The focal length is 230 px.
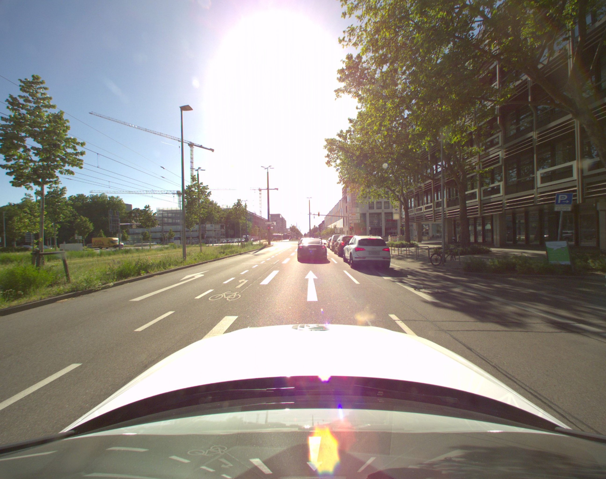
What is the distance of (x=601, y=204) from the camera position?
43.0 ft

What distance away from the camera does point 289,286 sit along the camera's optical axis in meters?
6.95

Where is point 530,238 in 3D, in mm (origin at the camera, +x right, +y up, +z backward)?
(20340, -69, -20622)

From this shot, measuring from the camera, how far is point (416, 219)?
32.8m

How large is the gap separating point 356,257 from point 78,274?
10600 millimetres

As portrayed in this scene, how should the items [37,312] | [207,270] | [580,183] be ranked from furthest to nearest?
[580,183] → [207,270] → [37,312]

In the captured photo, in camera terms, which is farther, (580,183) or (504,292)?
(580,183)

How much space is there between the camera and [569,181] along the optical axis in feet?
45.1

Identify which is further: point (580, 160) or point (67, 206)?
point (67, 206)

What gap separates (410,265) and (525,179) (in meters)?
16.0

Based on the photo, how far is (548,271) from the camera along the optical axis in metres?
8.49

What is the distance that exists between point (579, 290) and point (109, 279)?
46.0 feet

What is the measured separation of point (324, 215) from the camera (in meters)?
42.2

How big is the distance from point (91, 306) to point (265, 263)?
8.45m

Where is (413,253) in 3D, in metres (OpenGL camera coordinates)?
(8.77, -1.25, -18.67)

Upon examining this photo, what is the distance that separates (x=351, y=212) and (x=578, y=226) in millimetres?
28165

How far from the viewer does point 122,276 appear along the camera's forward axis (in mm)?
8119

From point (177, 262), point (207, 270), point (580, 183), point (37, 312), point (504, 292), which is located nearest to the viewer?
point (37, 312)

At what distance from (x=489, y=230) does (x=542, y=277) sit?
79.8 ft

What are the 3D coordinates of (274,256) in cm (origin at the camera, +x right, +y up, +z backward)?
(-252, -142, -1761)

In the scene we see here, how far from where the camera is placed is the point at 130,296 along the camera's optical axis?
5747 millimetres

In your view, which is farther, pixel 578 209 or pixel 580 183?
pixel 578 209

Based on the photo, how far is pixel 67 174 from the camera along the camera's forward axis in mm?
7290
